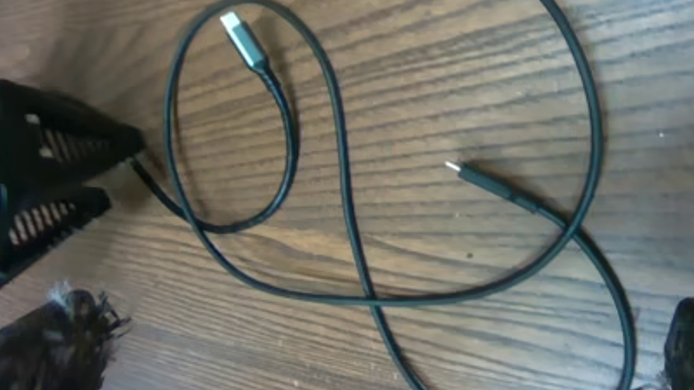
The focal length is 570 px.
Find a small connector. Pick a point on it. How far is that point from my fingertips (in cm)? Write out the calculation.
Where the fingertips would meet: at (394, 325), depth ≈ 9.5 cm
Small connector: at (236, 26), depth ≈ 29.5 cm
Forward = object depth - fingertip depth = 29.5 - 9.5 = 20.0 cm
Right of the fingertips ≈ -8.3 cm
Down from the fingertips ≈ -8.3 cm
Straight-line distance = sqrt(forward^2 + right^2 + down^2) = sqrt(20.0^2 + (-8.3)^2 + (-8.3)^2) = 23.2 cm
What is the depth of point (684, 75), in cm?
19.9
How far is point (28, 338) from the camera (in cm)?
7.4
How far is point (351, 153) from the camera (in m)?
0.273
